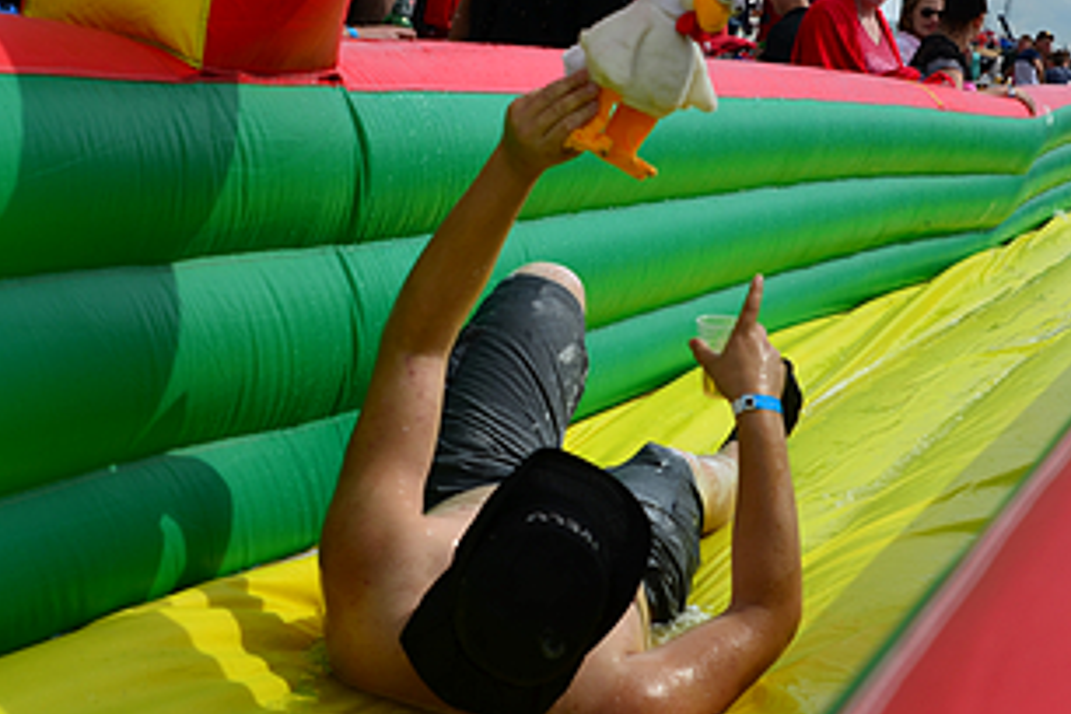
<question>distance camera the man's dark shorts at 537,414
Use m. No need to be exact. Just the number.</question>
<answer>2.46</answer>
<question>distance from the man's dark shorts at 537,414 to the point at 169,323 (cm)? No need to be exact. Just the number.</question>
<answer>54</answer>
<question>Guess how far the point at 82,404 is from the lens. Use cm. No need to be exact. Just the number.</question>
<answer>208</answer>
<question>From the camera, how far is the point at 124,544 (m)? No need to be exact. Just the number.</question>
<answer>2.15</answer>
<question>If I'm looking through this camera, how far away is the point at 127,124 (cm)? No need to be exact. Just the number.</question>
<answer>215</answer>
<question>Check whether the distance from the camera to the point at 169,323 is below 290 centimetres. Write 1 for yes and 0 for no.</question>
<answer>1</answer>
